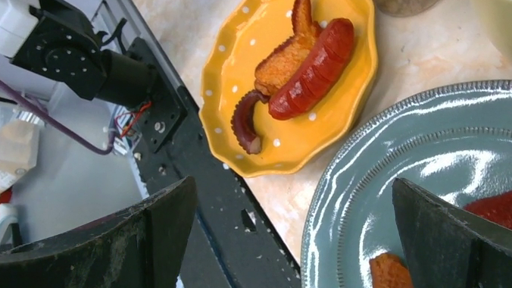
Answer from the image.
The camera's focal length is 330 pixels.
Relative to the yellow plate near 256,28, the gripper is on the right.
Pushing the grey plate near 472,135 to the yellow plate near 256,28 moves it, in depth from the camera, farther
Side of the gripper the grey plate near 472,135 is on (as seen in the image): right
The horizontal direction the sausage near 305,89 must move in the image to reach the grey plate near 472,135 is right.
